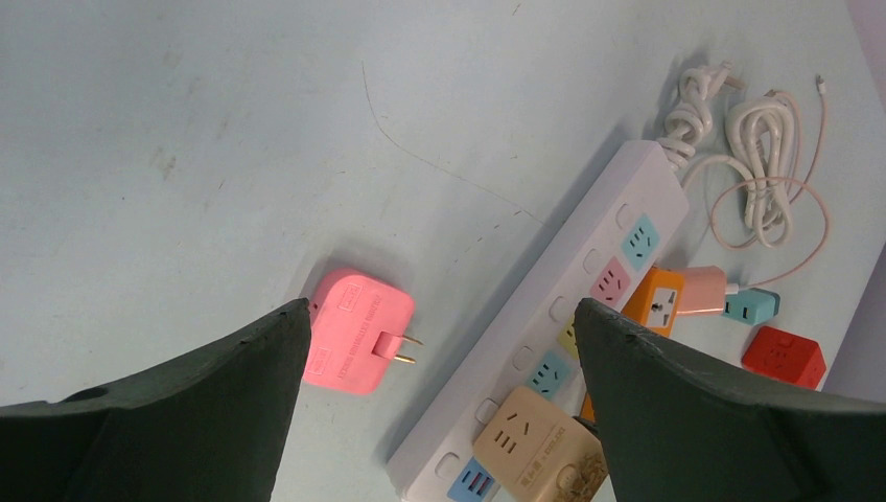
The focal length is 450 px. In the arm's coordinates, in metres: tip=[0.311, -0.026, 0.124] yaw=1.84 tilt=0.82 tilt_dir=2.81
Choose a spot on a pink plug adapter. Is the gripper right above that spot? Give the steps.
Pink plug adapter: at (360, 309)
Spot straight below the gripper: (333, 247)
Error right in the image ≈ 0.008 m
Error up in the image ≈ -0.033 m
Image right, in the arm's axes = (cos(yaw), sin(yaw)) = (cos(1.84), sin(1.84)) = (-0.266, 0.964)
Image up, in the arm's axes = (-sin(yaw), cos(yaw)) = (-0.964, -0.266)
Move = error right × image right + error up × image up = 0.008 × (-0.266, 0.964) + (-0.033) × (-0.964, -0.266) = (0.030, 0.016) m
New position = tip + move = (0.311, -0.026) + (0.030, 0.016) = (0.341, -0.010) m
Distance to move = √(0.030² + 0.016²) = 0.034 m
Lined up (within 0.02 m)? 0.034 ≥ 0.02, so no
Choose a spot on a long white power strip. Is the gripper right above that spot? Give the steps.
Long white power strip: at (601, 253)
Spot straight below the gripper: (333, 247)
Error right in the image ≈ 0.182 m
Error up in the image ≈ -0.021 m
Image right, in the arm's axes = (cos(yaw), sin(yaw)) = (cos(1.84), sin(1.84)) = (-0.266, 0.964)
Image up, in the arm's axes = (-sin(yaw), cos(yaw)) = (-0.964, -0.266)
Move = error right × image right + error up × image up = 0.182 × (-0.266, 0.964) + (-0.021) × (-0.964, -0.266) = (-0.028, 0.181) m
New position = tip + move = (0.311, -0.026) + (-0.028, 0.181) = (0.283, 0.155) m
Distance to move = √((-0.028)² + 0.181²) = 0.183 m
Lined up (within 0.02 m)? 0.183 ≥ 0.02, so no
